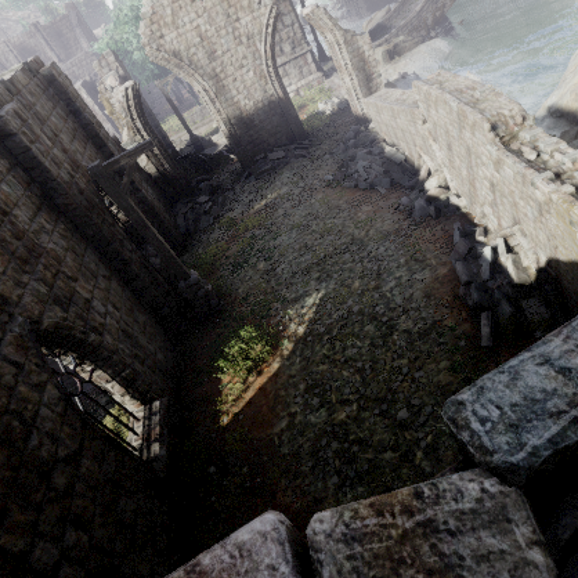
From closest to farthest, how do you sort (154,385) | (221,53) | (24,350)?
1. (24,350)
2. (154,385)
3. (221,53)

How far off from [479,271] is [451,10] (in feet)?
132

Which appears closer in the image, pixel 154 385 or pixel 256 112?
pixel 154 385

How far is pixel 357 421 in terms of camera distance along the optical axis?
25.1ft

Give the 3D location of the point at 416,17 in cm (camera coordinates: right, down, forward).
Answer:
(907, -1905, 3003)

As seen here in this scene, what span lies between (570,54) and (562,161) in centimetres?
2164

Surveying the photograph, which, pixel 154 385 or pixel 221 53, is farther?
pixel 221 53

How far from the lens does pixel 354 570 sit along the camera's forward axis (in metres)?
1.09

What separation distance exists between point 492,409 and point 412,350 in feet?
23.9

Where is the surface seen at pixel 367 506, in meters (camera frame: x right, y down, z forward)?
(0.21, 0.57, 1.15)

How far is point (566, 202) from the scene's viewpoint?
5.52 meters

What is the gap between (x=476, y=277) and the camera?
8.54 metres

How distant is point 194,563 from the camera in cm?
128

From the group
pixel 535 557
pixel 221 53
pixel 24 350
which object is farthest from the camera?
pixel 221 53

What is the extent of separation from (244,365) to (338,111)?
60.4ft

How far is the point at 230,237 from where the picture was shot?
1641cm

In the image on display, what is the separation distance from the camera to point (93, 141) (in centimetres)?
1495

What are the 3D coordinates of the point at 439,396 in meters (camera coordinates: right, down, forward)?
(2.52, 1.78, 7.14)

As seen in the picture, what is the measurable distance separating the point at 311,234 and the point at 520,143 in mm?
7201

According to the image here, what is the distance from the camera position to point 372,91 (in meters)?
20.4

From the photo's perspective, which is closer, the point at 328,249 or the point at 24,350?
the point at 24,350

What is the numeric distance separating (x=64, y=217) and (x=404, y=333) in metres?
7.80

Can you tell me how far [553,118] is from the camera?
14935mm
